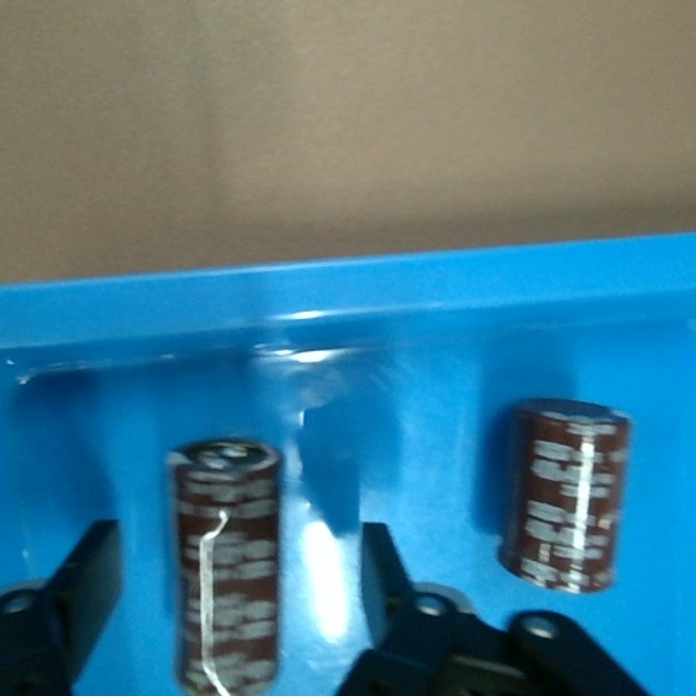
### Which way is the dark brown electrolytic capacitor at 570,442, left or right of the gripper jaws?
right

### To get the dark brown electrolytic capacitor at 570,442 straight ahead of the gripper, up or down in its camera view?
up

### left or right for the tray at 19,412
left

